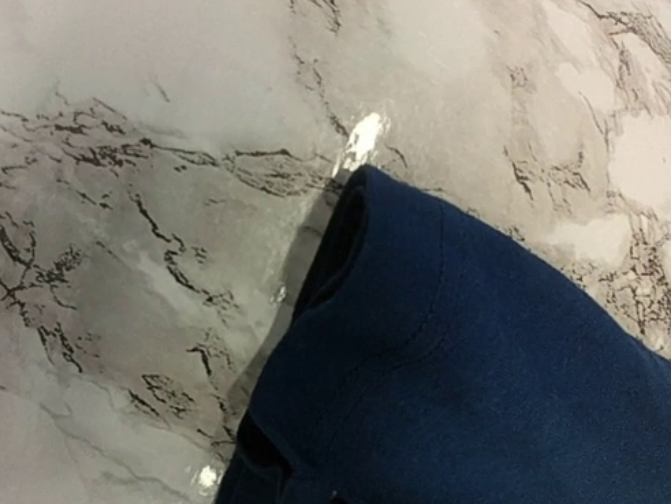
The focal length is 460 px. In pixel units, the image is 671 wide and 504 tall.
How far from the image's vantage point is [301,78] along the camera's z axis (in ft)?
0.34

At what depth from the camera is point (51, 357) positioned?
0.10 m

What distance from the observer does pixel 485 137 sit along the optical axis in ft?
0.39

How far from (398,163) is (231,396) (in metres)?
0.07

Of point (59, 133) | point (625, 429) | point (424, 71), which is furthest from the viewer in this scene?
point (625, 429)

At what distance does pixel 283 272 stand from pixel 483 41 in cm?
8.4

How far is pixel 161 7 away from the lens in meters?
0.09

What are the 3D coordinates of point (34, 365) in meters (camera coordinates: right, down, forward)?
(-0.074, 0.027, 0.094)

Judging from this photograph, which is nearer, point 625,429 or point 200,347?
point 200,347

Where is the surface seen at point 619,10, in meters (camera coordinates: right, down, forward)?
(0.103, -0.089, 0.130)

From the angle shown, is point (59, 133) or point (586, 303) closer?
point (59, 133)

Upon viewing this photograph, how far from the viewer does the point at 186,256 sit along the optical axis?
102 mm

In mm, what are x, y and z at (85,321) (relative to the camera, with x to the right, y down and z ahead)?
(-59, 16, 97)

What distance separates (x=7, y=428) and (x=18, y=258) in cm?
4.6

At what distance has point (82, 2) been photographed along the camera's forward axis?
0.291 feet

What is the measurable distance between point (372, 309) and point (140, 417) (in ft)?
0.21

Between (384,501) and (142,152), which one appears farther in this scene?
(384,501)

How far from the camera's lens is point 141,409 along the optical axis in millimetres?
103

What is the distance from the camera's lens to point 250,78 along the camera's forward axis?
4.01 inches

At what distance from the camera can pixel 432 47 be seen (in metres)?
0.11

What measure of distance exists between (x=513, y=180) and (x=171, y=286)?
9.5 cm

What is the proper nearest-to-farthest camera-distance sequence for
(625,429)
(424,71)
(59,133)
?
(59,133) < (424,71) < (625,429)

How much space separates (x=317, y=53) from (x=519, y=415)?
4.33 inches
